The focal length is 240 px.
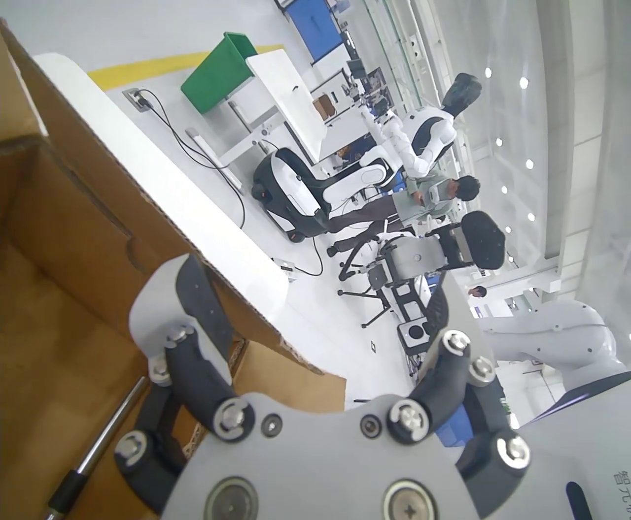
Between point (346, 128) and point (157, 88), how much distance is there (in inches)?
85.82

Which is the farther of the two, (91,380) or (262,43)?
(262,43)

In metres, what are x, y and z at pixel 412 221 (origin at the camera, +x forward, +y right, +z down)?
(2.277, 0.871, -0.374)

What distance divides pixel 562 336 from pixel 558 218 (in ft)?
35.48

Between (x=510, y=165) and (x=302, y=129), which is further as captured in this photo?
(x=510, y=165)

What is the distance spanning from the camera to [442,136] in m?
1.44

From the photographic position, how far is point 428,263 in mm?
276

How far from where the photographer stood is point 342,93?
105.11 inches

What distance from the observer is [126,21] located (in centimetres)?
123.2

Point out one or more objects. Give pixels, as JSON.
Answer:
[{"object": "black grip", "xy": [68, 491]}]

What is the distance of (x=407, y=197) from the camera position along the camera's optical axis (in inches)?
86.40

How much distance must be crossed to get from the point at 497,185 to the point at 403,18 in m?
6.34

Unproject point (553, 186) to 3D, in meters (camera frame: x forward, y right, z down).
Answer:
(7.442, 7.781, -2.475)

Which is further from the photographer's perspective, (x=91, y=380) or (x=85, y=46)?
(x=85, y=46)

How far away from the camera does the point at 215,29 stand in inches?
85.32

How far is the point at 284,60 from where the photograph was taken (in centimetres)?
159.4

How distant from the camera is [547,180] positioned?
7455mm

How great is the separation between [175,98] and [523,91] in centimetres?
1015.8
